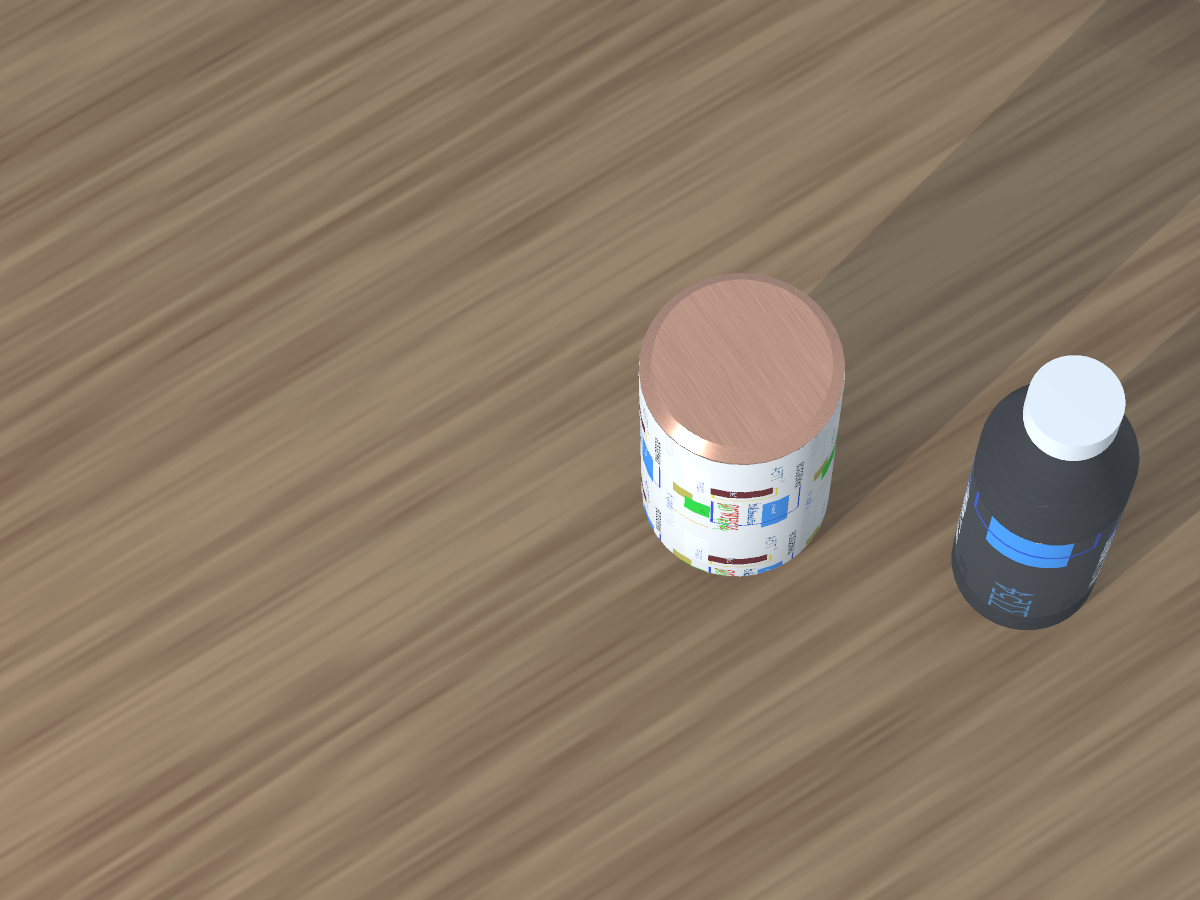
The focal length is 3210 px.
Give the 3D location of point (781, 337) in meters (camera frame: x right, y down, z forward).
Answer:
(0.058, -0.036, 1.027)

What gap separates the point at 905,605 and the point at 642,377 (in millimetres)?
155

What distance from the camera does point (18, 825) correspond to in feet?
3.613

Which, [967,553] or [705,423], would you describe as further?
[967,553]

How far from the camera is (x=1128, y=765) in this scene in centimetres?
110.1

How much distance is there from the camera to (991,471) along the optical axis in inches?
40.17

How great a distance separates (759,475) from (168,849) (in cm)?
24.6

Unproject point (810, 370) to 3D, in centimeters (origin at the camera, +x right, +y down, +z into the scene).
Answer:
(6.7, -2.5, 102.3)

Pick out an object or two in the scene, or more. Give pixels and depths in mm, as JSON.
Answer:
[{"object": "can", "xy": [739, 422], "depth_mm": 1017}]

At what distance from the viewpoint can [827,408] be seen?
102.0 centimetres

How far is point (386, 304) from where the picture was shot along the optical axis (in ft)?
3.828

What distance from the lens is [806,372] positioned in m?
1.023

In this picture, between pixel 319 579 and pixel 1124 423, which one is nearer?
pixel 1124 423

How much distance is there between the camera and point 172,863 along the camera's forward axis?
1.096 m

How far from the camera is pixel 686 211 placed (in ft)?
3.862

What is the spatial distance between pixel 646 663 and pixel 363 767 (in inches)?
4.11

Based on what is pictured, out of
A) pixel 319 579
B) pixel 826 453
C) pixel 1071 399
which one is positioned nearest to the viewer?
pixel 1071 399

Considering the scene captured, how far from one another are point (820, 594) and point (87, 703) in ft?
0.847
